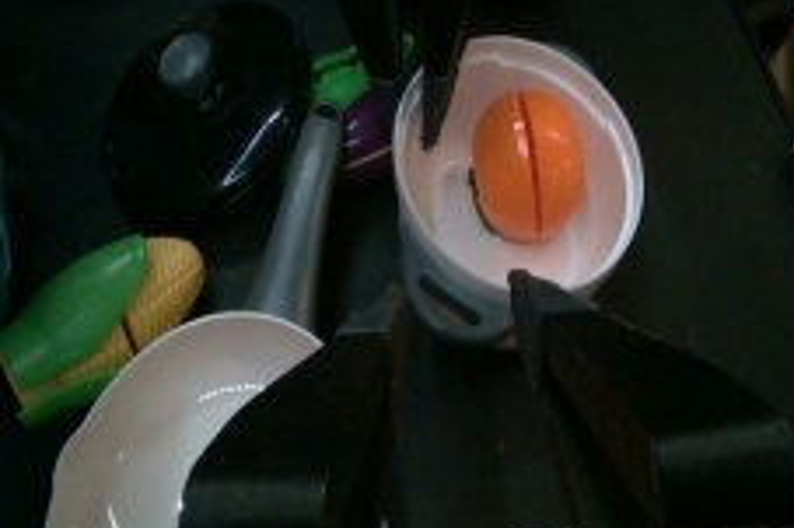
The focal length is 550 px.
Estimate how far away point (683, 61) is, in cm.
40.2
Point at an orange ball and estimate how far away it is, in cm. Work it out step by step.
Pixel: (526, 159)
Opposite edges: (473, 166), (585, 166)
Apparent size = 585 - 473 = 112 px
True size ≈ 5.7 cm
Depth = focal length · true size / apparent size = 550 · 5.7 / 112 = 28.0 cm
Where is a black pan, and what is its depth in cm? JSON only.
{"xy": [194, 99], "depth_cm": 28.5}
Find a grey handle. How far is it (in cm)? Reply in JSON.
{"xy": [299, 204], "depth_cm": 26.2}
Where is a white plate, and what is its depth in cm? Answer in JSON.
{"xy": [159, 501], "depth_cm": 22.4}
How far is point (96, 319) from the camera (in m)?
0.227
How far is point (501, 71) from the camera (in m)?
0.297
